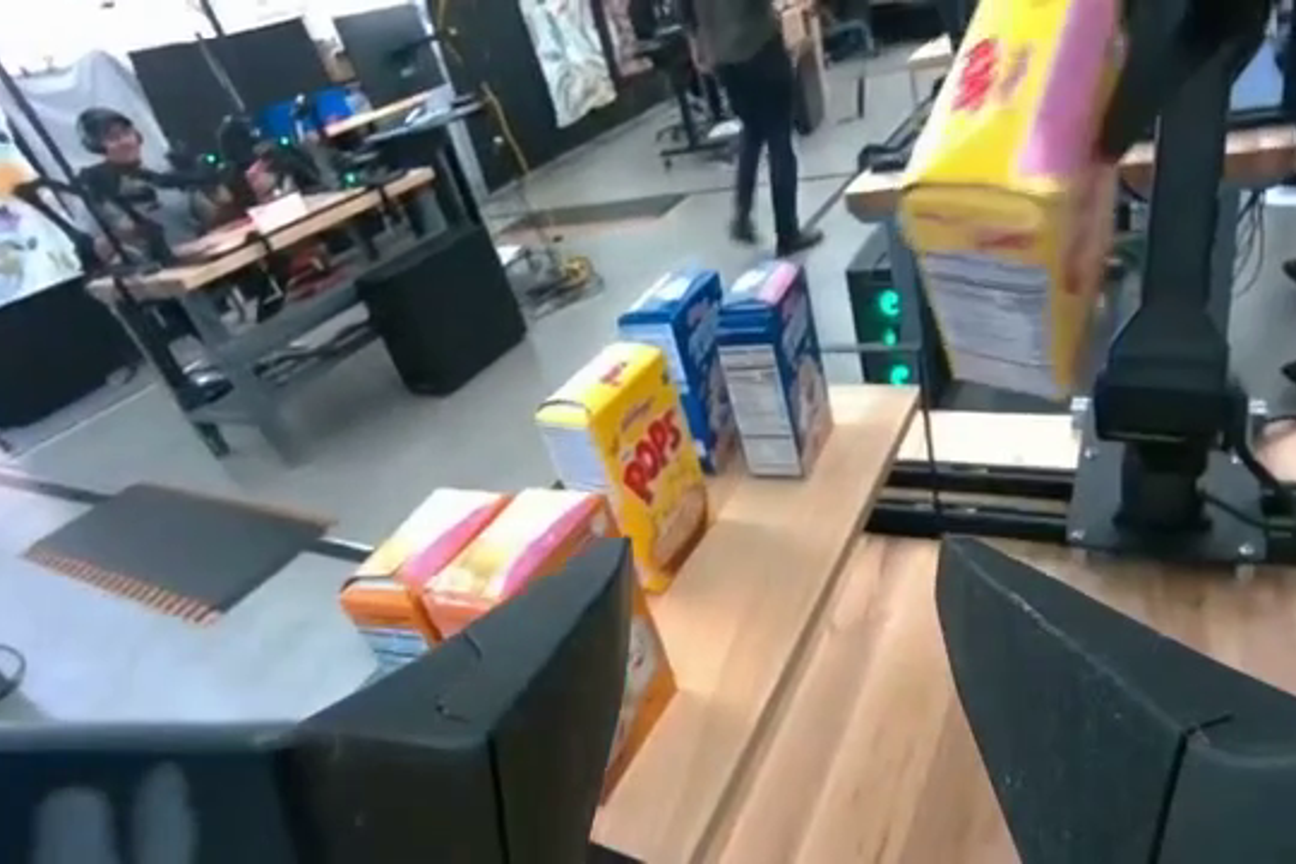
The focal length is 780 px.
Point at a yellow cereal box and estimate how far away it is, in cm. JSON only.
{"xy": [610, 418], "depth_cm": 40.1}
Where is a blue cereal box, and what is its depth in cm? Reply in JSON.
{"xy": [771, 349], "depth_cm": 45.7}
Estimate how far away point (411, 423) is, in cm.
330.8
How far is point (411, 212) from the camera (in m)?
3.838
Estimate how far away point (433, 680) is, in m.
0.065
